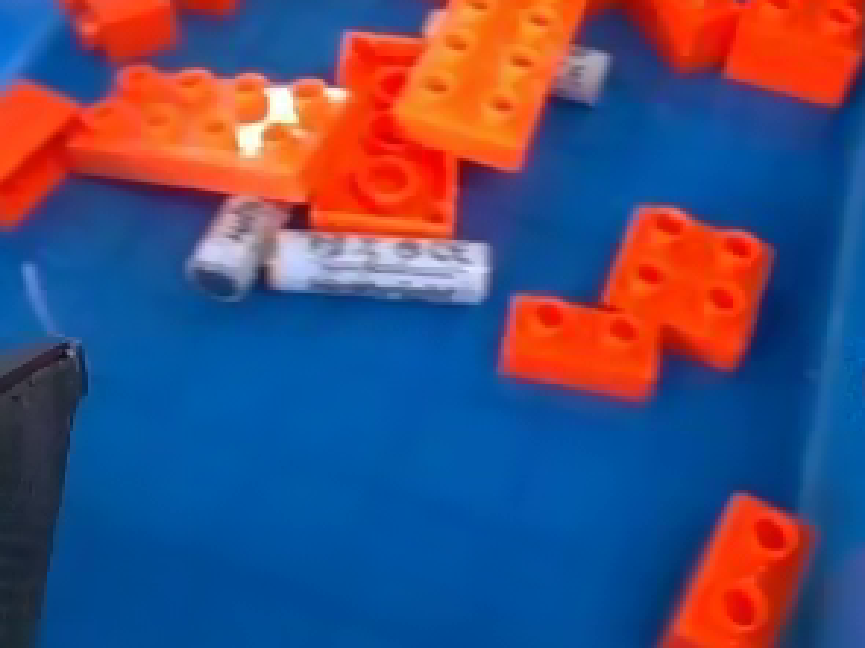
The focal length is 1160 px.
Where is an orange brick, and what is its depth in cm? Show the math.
Pixel: (716, 643)
Endpoints: (693, 580), (783, 623)
Size in the image = √((783 − 693)² + (623 − 580)²) = 100 px
Actual size ≈ 1.6 cm
Distance from the camera = focal length × actual size / size in the image = 1160 × 1.6 / 100 = 18.6 cm
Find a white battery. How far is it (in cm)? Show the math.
Pixel: (312, 262)
Endpoints: (271, 258), (488, 274)
Size in the image = √((488 − 271)² + (274 − 258)²) = 218 px
Actual size ≈ 4.5 cm
Distance from the camera = focal length × actual size / size in the image = 1160 × 4.5 / 218 = 23.9 cm
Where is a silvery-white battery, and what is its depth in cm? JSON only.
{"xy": [587, 68], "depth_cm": 28.1}
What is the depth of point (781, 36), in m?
0.277
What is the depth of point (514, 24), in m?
0.272
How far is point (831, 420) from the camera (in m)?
0.223
